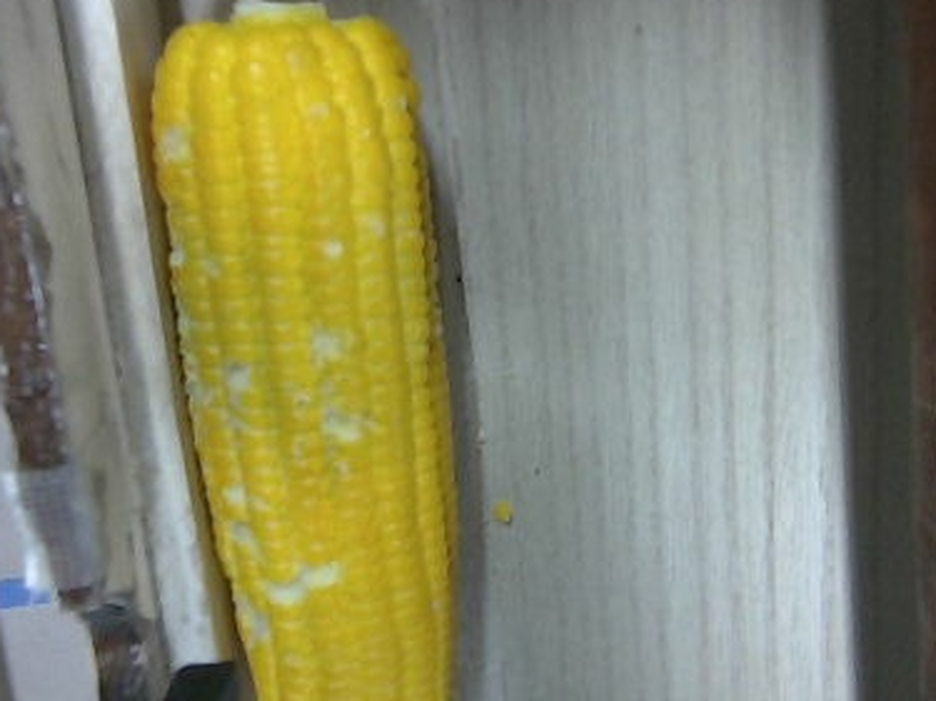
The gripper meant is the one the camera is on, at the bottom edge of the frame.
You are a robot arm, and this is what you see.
[request] Before grasping the corn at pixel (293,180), what lateral and vertical alignment move is needed?
A: 49 mm to the left and 67 mm up
B: 49 mm to the right and 67 mm up
C: 49 mm to the left and 67 mm down
D: 49 mm to the right and 67 mm down
[reply] A: 49 mm to the left and 67 mm up
[request] Is the gripper going to be short of the corn even after moving 33 mm in the direction it points?
A: No
B: Yes
[reply] B: Yes
